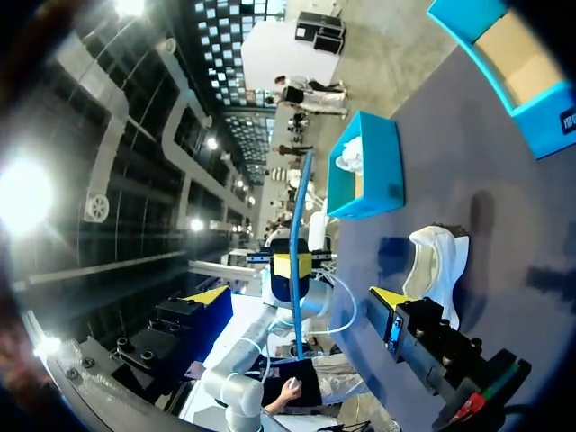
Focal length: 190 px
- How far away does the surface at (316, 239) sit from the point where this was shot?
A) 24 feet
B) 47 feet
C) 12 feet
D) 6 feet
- D
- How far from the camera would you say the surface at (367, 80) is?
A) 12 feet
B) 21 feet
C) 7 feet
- C
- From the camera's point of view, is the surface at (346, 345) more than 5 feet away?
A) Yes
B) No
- B
